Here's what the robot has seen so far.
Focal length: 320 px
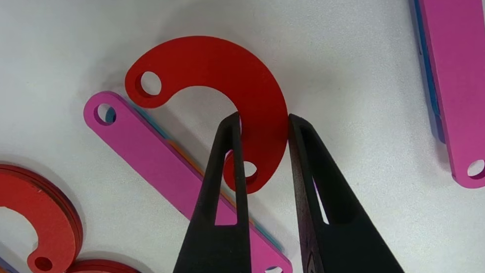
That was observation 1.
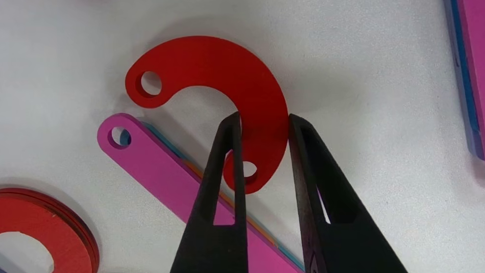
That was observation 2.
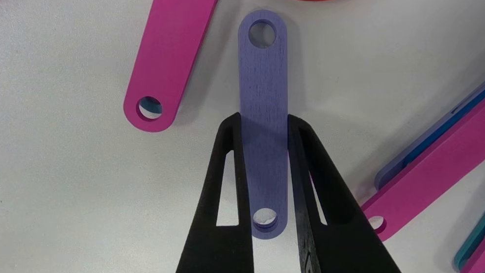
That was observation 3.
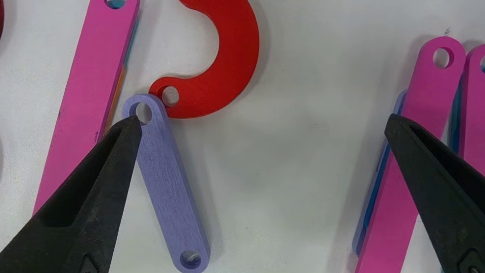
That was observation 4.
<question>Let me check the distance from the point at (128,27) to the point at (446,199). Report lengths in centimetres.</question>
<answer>Approximately 13.2 centimeters.</answer>
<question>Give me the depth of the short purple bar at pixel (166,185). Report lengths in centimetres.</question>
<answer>Depth: 14.6 centimeters.</answer>
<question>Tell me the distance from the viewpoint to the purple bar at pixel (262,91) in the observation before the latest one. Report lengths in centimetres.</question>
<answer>Estimated at 11.4 centimeters.</answer>
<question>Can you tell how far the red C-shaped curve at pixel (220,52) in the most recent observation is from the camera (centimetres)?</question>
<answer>About 14.3 centimeters from the camera.</answer>
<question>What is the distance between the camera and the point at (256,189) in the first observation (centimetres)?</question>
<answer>About 13.6 centimeters.</answer>
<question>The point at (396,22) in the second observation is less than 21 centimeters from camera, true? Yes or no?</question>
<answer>yes</answer>
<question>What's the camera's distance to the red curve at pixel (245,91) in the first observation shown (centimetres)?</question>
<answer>About 12.2 centimeters from the camera.</answer>
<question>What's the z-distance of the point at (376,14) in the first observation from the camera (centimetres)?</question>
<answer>The depth is 12.8 centimeters.</answer>
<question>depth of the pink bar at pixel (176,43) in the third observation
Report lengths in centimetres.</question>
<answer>11.1 centimeters from the camera.</answer>
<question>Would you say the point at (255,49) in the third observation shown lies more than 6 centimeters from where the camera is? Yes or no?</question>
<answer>yes</answer>
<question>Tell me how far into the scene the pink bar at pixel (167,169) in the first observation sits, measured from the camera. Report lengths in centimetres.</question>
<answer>I'd estimate 14.3 centimeters.</answer>
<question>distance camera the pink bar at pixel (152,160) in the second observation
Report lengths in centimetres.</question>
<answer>Close to 13.1 centimeters.</answer>
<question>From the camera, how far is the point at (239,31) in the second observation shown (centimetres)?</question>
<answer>Roughly 12.2 centimeters.</answer>
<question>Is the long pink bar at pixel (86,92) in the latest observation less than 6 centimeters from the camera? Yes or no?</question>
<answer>no</answer>
